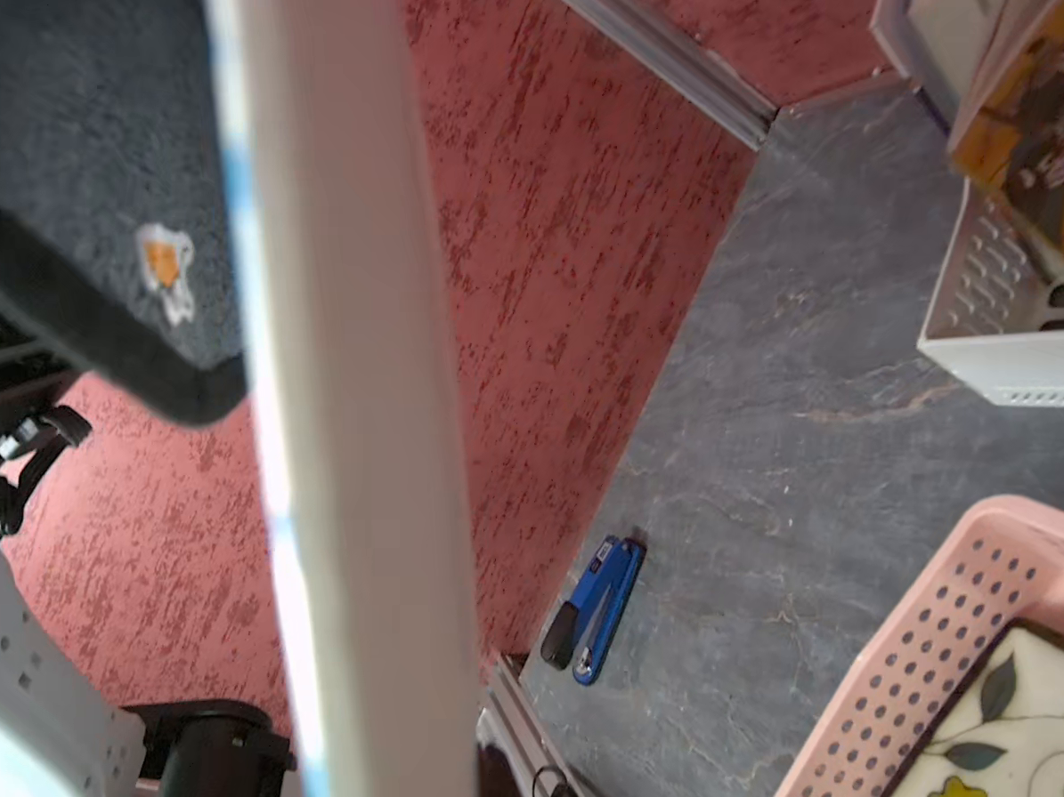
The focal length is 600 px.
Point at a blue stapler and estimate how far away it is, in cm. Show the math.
Position in the image: (584, 627)
Opposite edges: (566, 666), (624, 538)
Size in the image = sqrt((624 - 566)^2 + (666 - 538)^2) = 141 px
Real size ≈ 14.5 cm
Depth = focal length * real size / size in the image = 600 * 14.5 / 141 = 61.7 cm
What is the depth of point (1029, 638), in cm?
33.0
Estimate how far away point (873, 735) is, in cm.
35.9
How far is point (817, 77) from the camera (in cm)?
65.5
